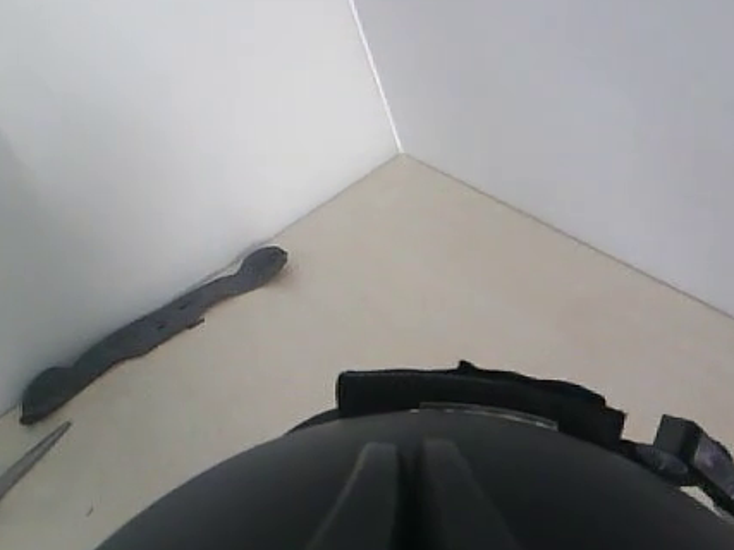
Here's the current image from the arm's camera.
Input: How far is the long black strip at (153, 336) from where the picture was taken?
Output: The camera is 846 millimeters from the long black strip at (153, 336).
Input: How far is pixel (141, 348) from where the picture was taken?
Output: The camera is 840 millimeters from pixel (141, 348).
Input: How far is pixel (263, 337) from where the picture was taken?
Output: The camera is 812 millimeters from pixel (263, 337).
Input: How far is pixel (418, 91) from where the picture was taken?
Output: The camera is 858 millimeters from pixel (418, 91).
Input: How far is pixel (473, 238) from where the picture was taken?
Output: The camera is 840 millimeters from pixel (473, 238).
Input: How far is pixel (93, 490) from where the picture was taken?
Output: The camera is 721 millimeters from pixel (93, 490).
